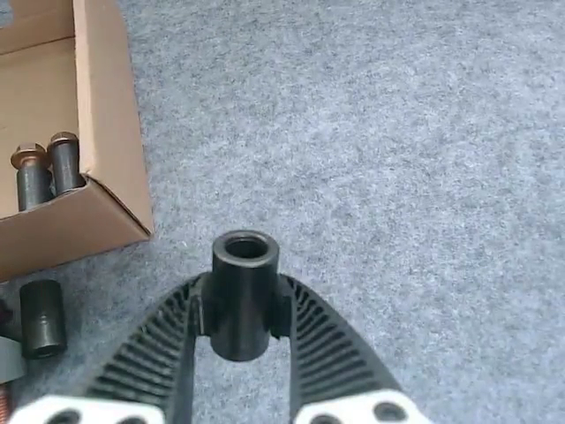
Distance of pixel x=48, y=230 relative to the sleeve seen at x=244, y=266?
That's roughly 12.5 centimeters.
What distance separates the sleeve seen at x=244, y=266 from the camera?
That's 10.9 centimeters.
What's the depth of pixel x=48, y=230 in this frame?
About 18.5 centimeters.
